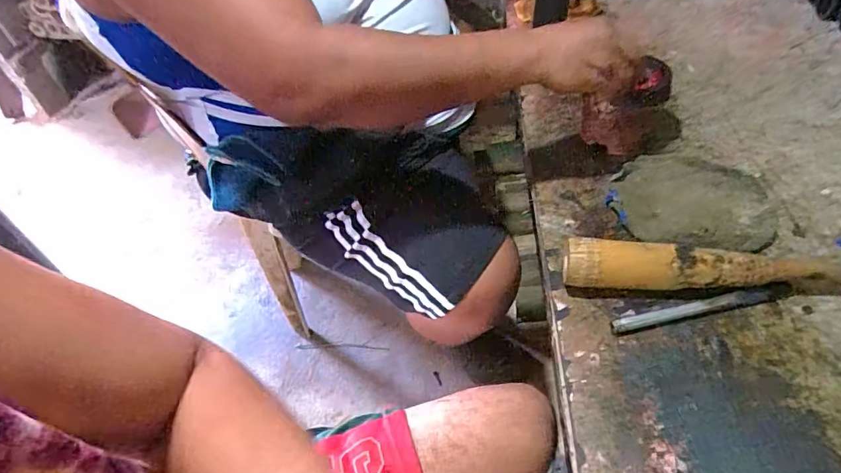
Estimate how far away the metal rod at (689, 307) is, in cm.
48.3
